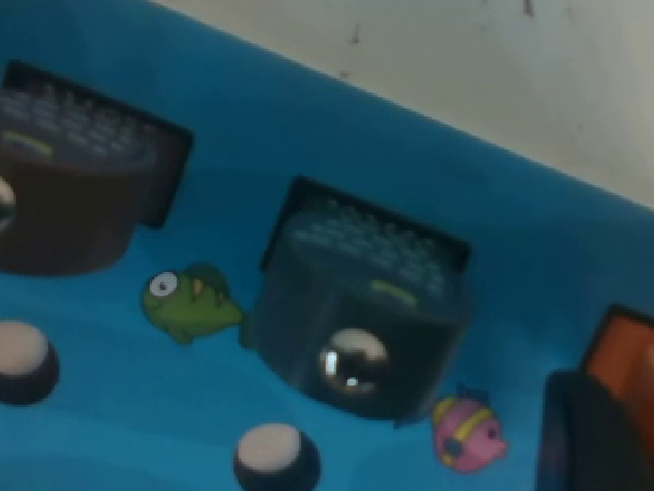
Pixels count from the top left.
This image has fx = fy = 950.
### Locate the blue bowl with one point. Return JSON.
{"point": null}

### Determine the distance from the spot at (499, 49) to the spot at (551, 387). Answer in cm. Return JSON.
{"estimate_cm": 4.6}

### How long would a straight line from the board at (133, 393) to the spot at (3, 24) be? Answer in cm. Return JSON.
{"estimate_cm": 5.4}

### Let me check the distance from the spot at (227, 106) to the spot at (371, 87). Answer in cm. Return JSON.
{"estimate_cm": 2.0}

